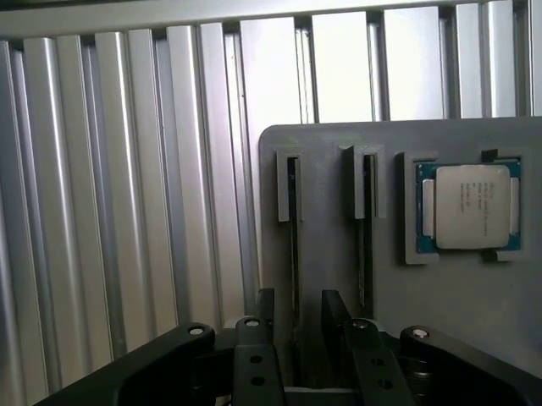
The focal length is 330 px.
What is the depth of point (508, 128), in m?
0.179
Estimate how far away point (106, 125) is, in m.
0.190
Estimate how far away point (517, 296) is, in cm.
18.2
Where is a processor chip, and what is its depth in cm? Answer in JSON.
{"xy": [471, 192], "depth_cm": 16.6}
